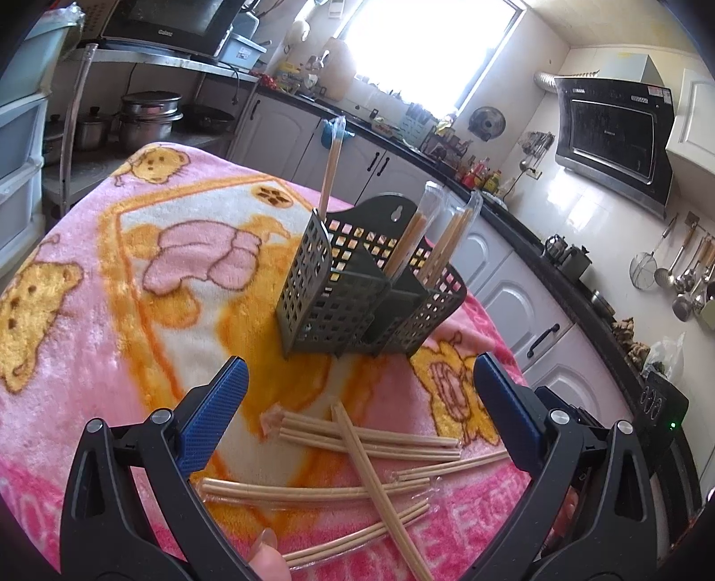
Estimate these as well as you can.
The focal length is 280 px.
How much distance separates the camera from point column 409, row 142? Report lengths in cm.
182.6 cm
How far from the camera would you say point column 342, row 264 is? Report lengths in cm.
29.3 cm
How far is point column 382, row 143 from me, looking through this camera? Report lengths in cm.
139.1 cm
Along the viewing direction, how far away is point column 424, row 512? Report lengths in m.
0.176 m
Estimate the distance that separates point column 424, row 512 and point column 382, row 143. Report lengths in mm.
1570 mm
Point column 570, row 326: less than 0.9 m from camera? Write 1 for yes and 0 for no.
1
